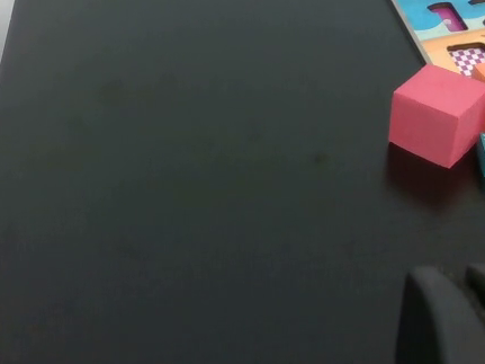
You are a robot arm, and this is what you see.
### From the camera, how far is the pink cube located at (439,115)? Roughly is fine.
About 14 in.

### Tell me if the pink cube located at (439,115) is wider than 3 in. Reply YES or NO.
NO.

